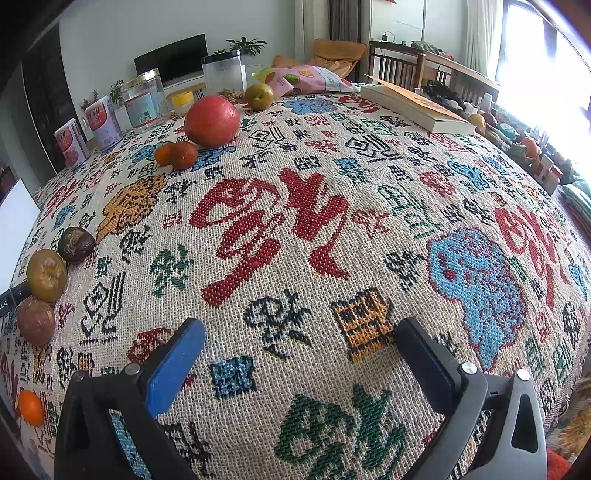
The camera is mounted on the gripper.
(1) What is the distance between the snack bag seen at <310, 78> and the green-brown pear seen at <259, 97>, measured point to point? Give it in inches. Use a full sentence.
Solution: The distance from the snack bag seen at <310, 78> to the green-brown pear seen at <259, 97> is 5.3 inches.
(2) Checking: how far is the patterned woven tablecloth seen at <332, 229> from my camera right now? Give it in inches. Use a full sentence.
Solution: Seen from the camera, the patterned woven tablecloth seen at <332, 229> lies at a depth of 6.0 inches.
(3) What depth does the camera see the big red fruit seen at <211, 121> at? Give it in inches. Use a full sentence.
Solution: From the viewpoint of this photo, the big red fruit seen at <211, 121> is 7.9 inches away.
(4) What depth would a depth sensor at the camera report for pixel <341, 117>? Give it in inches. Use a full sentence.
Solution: The distance from the camera to pixel <341, 117> comes out to 11.2 inches.
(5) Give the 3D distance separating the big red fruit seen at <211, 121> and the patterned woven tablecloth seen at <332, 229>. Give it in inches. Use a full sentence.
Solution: The Euclidean distance from the big red fruit seen at <211, 121> to the patterned woven tablecloth seen at <332, 229> measures 7.0 inches.
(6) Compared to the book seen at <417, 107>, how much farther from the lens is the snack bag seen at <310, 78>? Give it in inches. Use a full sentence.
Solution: Relative to the camera, the snack bag seen at <310, 78> is deeper than the book seen at <417, 107> by 2.9 inches.
